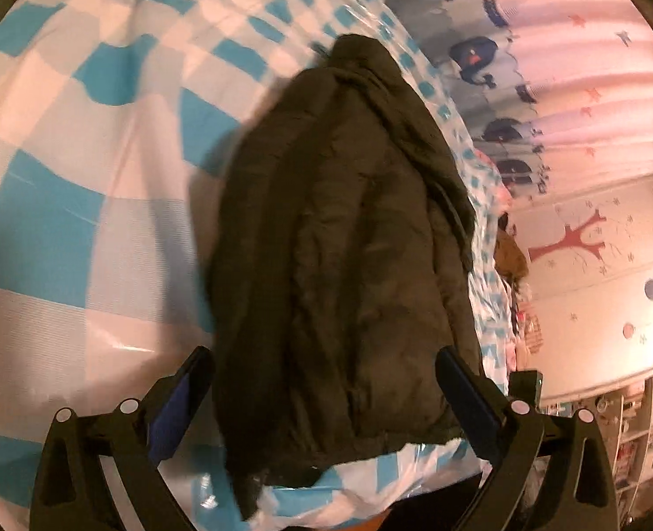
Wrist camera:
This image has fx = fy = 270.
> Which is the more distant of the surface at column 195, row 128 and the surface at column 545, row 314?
surface at column 545, row 314
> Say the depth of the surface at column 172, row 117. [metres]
0.11
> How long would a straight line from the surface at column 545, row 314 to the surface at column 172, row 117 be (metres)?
1.95
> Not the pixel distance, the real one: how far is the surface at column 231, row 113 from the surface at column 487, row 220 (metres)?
1.40
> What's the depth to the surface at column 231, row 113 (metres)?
0.16
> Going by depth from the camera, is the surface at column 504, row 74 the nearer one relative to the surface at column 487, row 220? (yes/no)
Yes
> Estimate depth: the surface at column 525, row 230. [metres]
1.54
